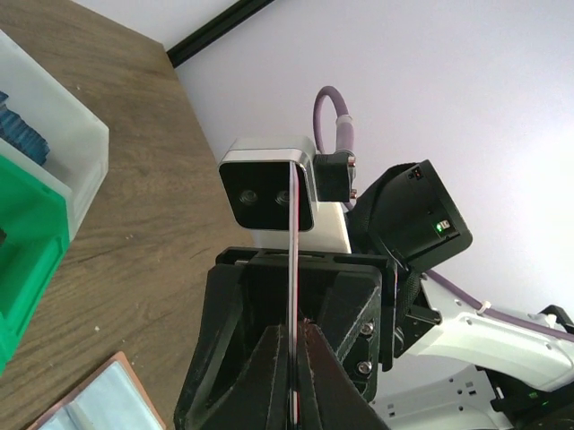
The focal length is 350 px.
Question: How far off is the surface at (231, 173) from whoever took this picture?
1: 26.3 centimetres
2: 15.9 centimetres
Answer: 2

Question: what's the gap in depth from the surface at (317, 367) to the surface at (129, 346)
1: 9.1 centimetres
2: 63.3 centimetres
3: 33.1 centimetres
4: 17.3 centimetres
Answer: 3

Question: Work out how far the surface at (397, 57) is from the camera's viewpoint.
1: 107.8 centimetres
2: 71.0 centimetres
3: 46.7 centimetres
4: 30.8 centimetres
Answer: 2

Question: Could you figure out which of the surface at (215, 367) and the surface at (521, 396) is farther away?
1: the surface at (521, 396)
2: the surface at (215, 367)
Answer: 1

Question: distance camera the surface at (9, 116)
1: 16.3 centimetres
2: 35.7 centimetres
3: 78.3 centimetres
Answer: 2

